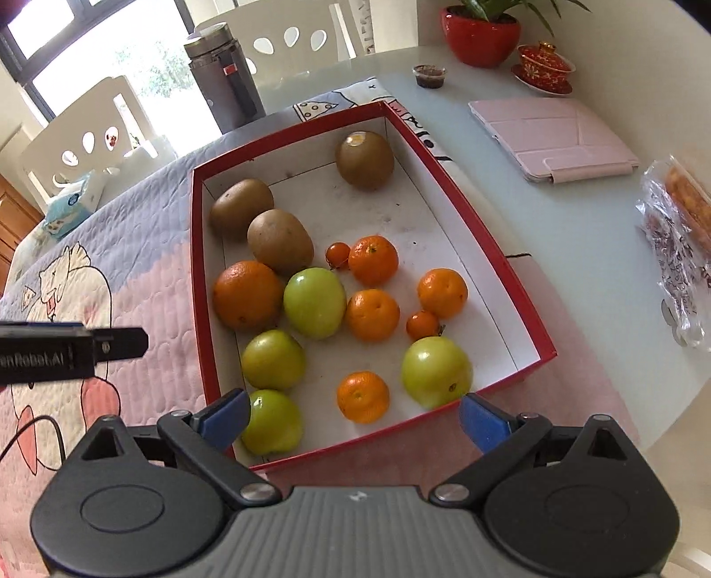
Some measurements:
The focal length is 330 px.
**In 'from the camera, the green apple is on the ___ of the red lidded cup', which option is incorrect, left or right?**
Right.

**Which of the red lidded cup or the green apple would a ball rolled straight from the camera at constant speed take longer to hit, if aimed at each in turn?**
The red lidded cup.

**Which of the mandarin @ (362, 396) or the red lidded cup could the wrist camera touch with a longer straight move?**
The red lidded cup.

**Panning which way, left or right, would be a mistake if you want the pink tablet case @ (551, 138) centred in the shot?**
Left.

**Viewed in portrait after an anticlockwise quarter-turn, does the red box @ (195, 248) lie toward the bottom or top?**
Bottom.

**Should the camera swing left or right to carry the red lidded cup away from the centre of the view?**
Left.

